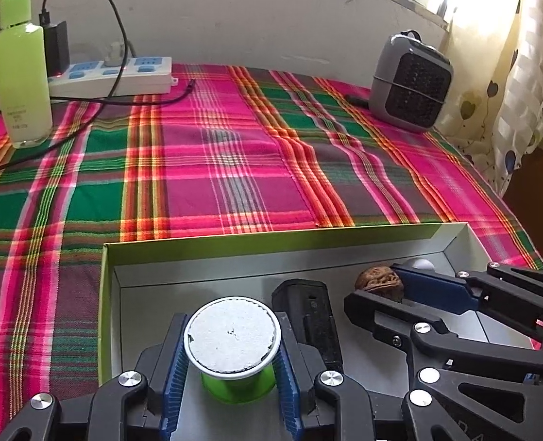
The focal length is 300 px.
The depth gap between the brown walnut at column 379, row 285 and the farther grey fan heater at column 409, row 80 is 7.8 inches.
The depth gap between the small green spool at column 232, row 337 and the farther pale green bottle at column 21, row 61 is 2.0 inches.
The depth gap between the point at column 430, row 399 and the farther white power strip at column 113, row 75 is 8.0 inches.
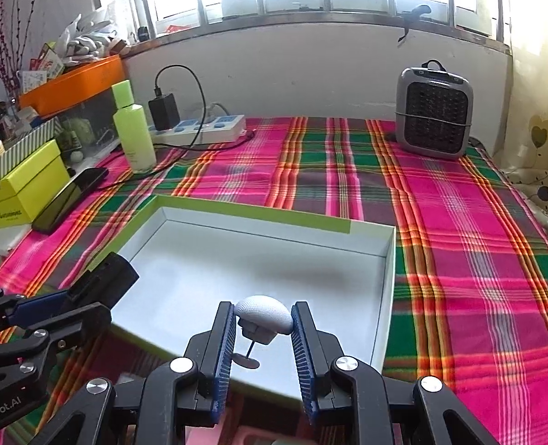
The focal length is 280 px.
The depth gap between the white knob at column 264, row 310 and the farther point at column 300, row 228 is 5.5 inches.
